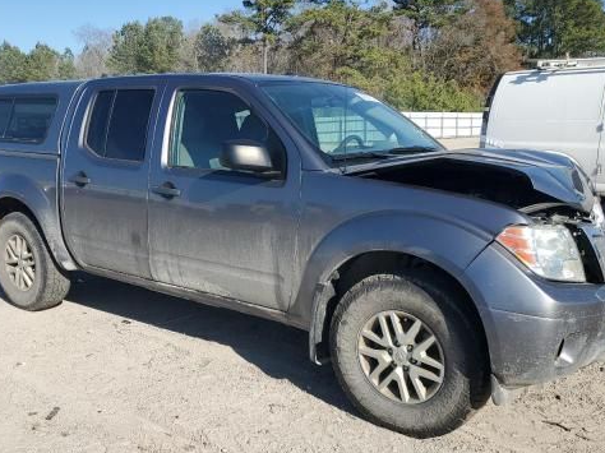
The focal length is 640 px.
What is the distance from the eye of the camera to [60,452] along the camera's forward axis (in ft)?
10.4

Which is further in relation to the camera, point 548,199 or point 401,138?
point 401,138

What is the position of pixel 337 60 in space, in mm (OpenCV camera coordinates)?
(2656, -12703, 49763)

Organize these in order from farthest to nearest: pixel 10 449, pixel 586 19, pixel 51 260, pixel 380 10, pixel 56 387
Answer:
pixel 586 19 → pixel 380 10 → pixel 51 260 → pixel 56 387 → pixel 10 449

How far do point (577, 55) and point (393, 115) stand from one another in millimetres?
79994

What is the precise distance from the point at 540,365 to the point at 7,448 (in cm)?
267

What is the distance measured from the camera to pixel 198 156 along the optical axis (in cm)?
421

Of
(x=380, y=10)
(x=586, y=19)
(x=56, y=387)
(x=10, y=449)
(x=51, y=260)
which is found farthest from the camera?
(x=586, y=19)

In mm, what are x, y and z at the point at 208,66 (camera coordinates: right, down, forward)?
(-8242, -13959, 56244)

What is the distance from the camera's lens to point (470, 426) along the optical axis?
346cm

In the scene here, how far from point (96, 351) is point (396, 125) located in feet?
8.87

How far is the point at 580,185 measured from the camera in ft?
12.0

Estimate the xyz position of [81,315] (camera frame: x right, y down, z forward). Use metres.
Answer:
(-1.89, 0.76, 5.36)

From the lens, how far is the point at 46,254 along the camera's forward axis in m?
5.19

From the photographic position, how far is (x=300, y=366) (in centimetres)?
427

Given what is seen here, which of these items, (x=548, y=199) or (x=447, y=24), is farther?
(x=447, y=24)

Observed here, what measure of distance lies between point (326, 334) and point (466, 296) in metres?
0.92

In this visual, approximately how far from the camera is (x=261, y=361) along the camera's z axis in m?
4.36

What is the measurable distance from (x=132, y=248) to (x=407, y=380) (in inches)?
86.8

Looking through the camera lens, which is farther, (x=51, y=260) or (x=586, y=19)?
(x=586, y=19)

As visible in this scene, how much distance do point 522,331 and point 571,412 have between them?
39.6 inches

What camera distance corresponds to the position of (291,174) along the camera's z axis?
144 inches

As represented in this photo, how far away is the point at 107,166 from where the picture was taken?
4.58 m
